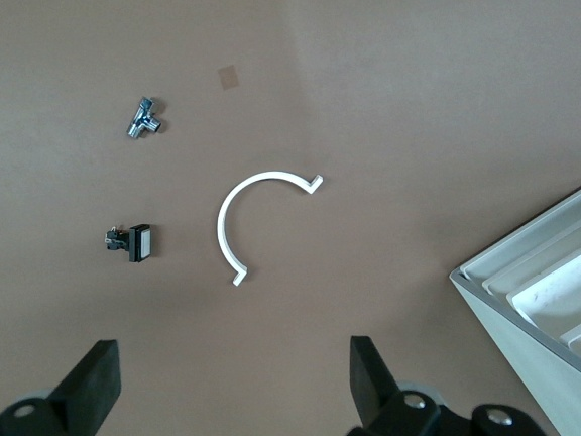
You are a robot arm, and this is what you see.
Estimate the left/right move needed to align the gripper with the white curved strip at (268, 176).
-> 0.020 metres right
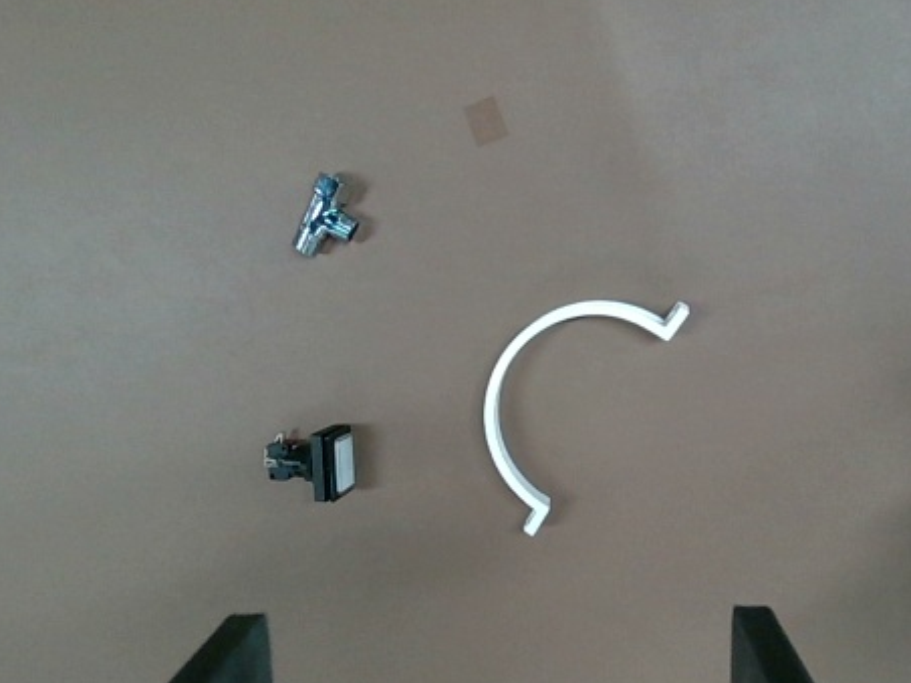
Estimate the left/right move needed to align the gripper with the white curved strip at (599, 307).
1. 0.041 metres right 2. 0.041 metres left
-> 1
